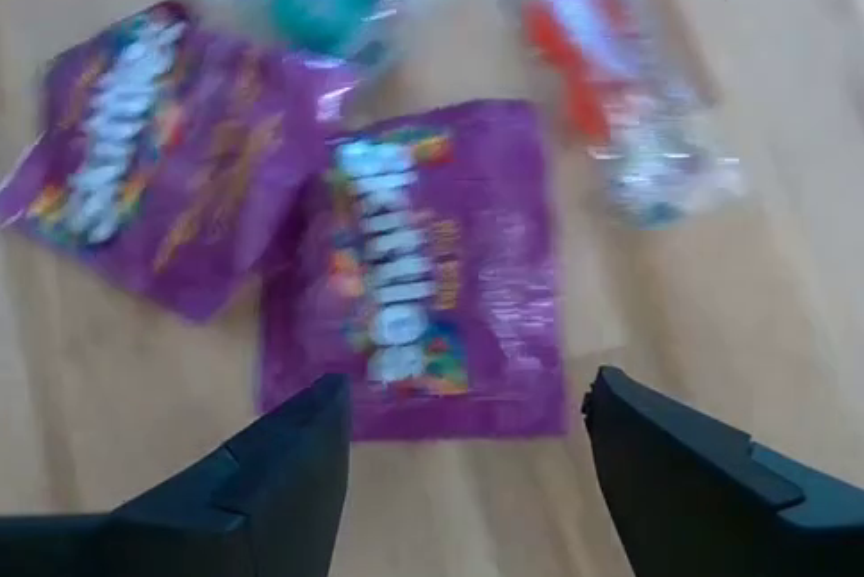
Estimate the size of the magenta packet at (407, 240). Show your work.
Real size ~ 7.7 cm
Opposite edges: (404, 118), (412, 438)
Size in the image = sqrt((412 - 404)**2 + (438 - 118)**2) = 320 px
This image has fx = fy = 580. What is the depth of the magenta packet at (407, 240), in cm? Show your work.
Distance = focal length * real size / size in the image = 580 * 7.7 / 320 = 14.0 cm
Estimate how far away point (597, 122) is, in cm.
14.9
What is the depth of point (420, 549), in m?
0.131
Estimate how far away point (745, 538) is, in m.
0.062
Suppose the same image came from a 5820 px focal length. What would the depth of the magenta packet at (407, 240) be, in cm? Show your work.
Distance = focal length * real size / size in the image = 5820 * 7.7 / 320 = 140.0 cm
